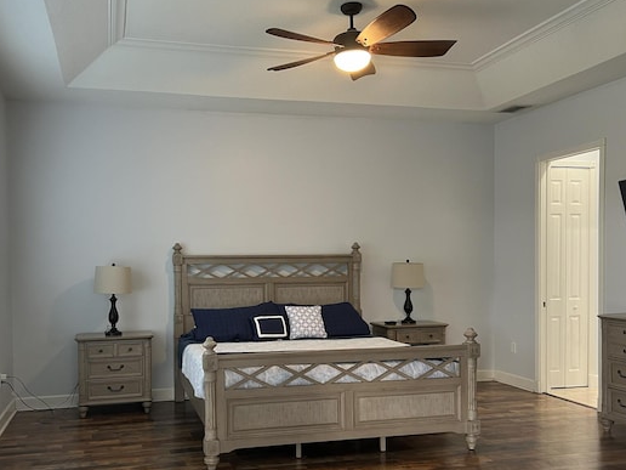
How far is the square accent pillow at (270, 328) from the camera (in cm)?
569.5
